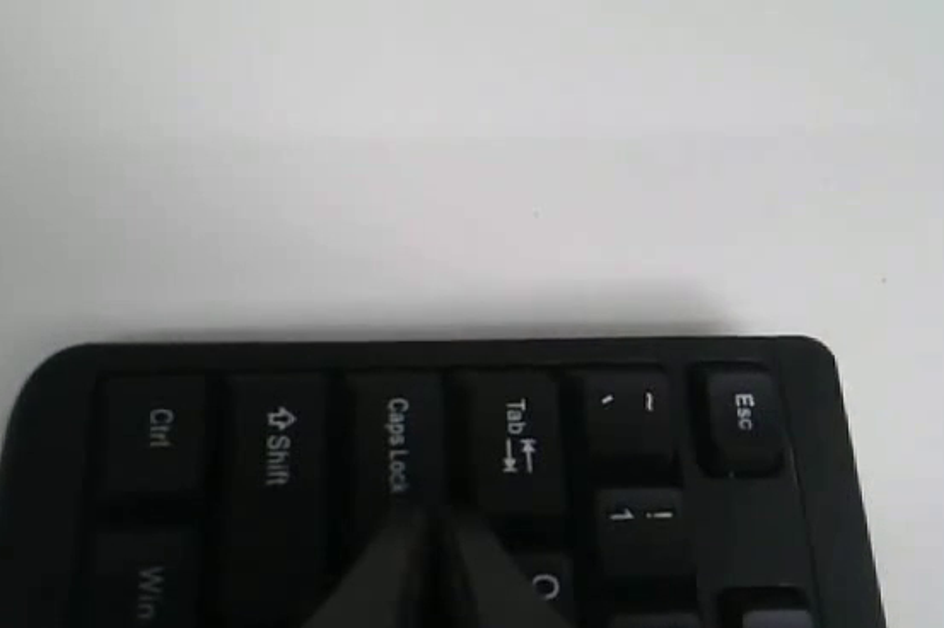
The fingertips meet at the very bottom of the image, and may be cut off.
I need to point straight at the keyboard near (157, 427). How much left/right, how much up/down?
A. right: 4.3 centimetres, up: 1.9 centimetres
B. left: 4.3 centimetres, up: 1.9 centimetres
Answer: B. left: 4.3 centimetres, up: 1.9 centimetres
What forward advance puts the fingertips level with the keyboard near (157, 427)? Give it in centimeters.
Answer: 2.1 centimetres
